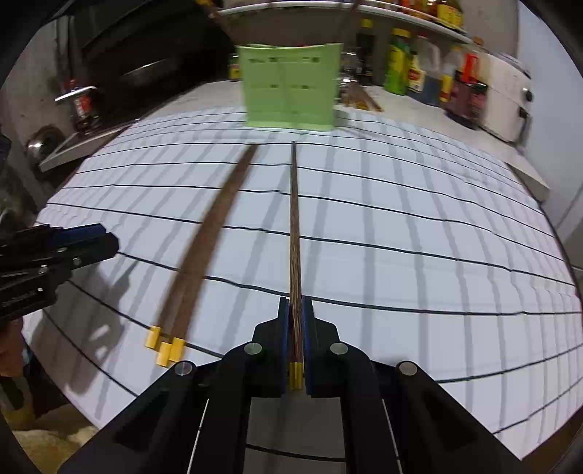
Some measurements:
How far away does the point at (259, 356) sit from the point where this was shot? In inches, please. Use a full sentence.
The distance from the camera to the point at (259, 356) is 2.7 in.
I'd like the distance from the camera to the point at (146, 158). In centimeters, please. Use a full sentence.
The distance between the lens and the point at (146, 158) is 26.5 cm.
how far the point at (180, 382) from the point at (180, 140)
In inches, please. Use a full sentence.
A straight line from the point at (180, 382) to the point at (180, 140) would be 13.5 in long.
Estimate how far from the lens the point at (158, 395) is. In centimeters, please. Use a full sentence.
The camera sees the point at (158, 395) at a depth of 4.5 cm.
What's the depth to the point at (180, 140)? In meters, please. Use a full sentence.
From the lens, the point at (180, 140) is about 0.286 m away.
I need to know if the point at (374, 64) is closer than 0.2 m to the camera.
no
